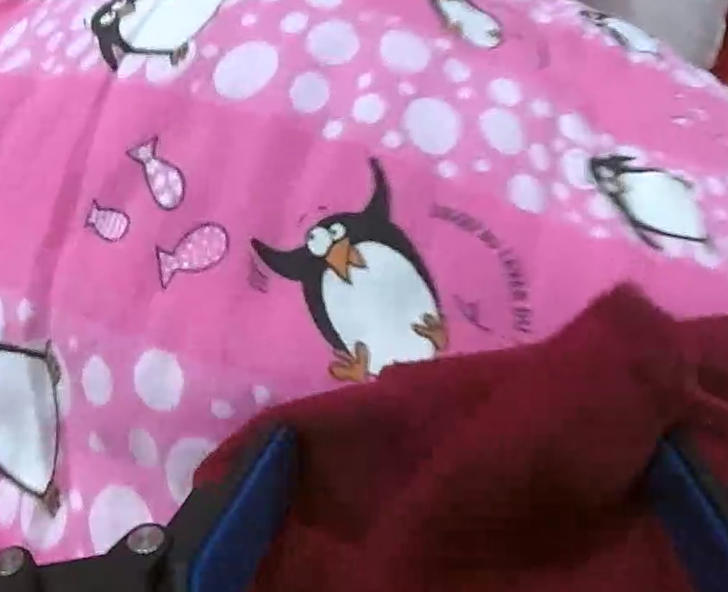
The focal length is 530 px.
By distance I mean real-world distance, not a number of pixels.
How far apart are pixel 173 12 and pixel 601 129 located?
0.561 feet

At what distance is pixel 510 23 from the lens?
20.9cm

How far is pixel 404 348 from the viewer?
0.425 feet

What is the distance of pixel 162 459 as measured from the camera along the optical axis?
0.399 feet

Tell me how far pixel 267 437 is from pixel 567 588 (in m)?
0.071

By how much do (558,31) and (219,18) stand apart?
0.535 feet

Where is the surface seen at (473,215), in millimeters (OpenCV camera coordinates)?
(31, -23, 147)

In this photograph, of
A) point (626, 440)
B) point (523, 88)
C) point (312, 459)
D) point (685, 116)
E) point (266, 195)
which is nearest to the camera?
point (626, 440)

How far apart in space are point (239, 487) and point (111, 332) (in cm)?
5.8

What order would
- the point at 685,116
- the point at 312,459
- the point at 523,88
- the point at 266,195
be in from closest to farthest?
the point at 312,459 → the point at 266,195 → the point at 523,88 → the point at 685,116

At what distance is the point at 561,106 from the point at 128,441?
18.9 cm

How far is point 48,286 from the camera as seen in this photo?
124mm

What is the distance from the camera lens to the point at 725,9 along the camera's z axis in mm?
469

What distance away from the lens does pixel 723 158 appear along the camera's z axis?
0.633 ft

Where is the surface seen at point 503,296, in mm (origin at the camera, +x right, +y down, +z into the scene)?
(37, 0, 138)

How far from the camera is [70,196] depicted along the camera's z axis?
0.132 meters

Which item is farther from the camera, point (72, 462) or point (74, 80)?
point (74, 80)

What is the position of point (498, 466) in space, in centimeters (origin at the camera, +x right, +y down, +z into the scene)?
(2.4, 3.2, 9.1)

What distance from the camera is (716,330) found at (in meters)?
0.116

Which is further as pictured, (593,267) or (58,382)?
(593,267)

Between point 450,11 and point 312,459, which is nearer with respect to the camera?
point 312,459

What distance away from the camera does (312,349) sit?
12.7cm
